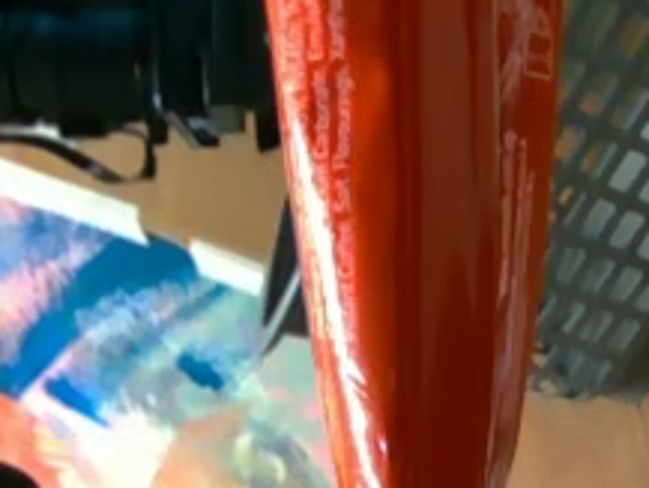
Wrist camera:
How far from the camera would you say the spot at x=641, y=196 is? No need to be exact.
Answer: roughly 60 centimeters
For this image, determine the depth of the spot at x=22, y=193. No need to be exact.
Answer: roughly 103 centimeters
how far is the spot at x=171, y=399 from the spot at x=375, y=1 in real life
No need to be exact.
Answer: roughly 111 centimeters
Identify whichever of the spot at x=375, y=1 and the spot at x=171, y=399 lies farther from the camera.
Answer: the spot at x=171, y=399
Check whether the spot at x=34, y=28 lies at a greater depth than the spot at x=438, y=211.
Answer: yep
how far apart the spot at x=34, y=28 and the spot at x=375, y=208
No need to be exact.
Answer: roughly 32 centimeters
